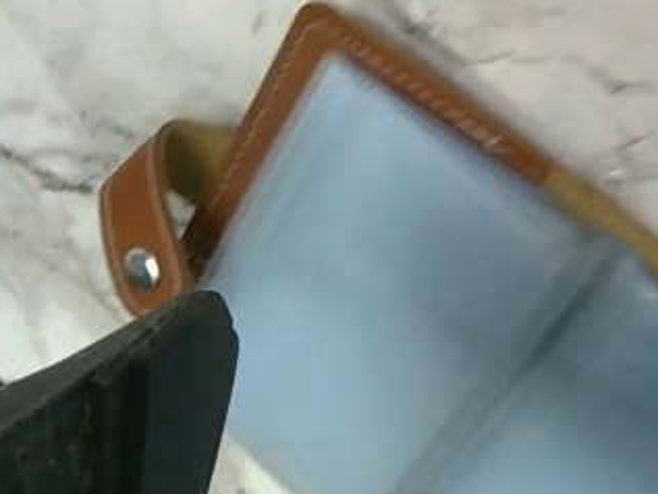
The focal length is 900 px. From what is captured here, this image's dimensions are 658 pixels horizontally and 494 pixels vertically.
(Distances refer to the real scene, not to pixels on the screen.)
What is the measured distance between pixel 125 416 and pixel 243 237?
8.6 centimetres

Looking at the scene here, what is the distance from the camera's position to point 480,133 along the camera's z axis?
17.6cm

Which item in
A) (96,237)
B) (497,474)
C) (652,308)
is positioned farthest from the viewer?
(96,237)

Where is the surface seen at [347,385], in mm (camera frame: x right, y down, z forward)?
(5, 30, 202)

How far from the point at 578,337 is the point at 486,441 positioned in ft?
0.107

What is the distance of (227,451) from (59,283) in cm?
6.3

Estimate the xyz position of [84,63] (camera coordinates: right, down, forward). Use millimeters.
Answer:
(-57, -44, 227)

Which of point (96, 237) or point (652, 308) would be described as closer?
point (652, 308)

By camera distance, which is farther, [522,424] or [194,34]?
[194,34]

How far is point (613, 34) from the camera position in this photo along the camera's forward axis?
6.34 inches

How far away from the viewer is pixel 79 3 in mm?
222

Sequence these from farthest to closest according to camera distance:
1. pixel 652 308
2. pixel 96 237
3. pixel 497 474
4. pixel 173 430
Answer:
pixel 96 237, pixel 497 474, pixel 652 308, pixel 173 430

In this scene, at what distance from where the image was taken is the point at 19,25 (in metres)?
0.234

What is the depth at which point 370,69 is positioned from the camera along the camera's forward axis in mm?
175

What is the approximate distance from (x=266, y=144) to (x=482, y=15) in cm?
5.1

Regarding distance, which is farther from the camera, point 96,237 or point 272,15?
point 96,237

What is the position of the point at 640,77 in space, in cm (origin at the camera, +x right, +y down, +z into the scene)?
(5.8, -3.2, 16.1)

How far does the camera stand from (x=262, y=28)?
0.199 metres

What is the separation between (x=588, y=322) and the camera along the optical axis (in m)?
0.174

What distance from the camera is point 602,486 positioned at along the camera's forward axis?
18.2cm

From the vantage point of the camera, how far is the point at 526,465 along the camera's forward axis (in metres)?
0.189

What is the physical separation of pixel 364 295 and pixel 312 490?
0.172ft

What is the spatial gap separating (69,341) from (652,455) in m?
0.158
